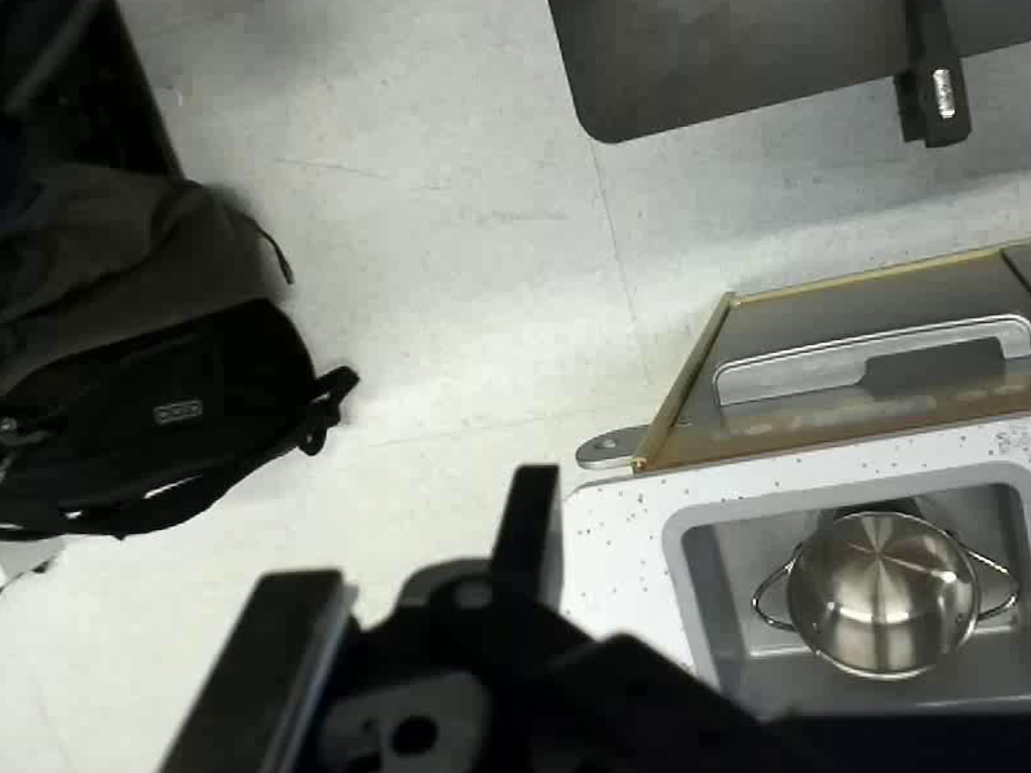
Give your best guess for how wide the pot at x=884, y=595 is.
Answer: 132 mm
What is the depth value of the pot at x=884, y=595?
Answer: 713 mm
